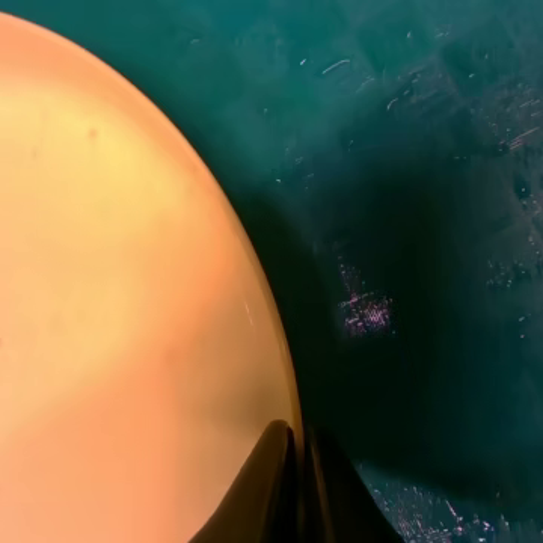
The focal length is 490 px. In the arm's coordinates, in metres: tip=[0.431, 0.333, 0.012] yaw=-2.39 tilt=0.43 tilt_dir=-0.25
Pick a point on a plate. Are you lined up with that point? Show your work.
Plate: pixel (58, 379)
Spot straight below the gripper: (311, 424)
Offset right in the picture ≈ -0.058 m
Offset up in the picture ≈ 0.009 m
Picture right, in the arm's axes = (cos(yaw), sin(yaw)) = (cos(-2.39), sin(-2.39)) = (-0.731, -0.683)
Picture up, in the arm's axes = (-sin(yaw), cos(yaw)) = (0.683, -0.731)
Move = offset right × picture right + offset up × picture up = -0.058 × (-0.731, -0.683) + 0.009 × (0.683, -0.731) = (0.049, 0.033) m
Goal = tip + move = (0.431, 0.333) + (0.049, 0.033) = (0.480, 0.366) m
Length of the move = √(0.049² + 0.033²) = 0.059 m
Lined up (within 0.02 m)? 0.059 ≥ 0.02, so no
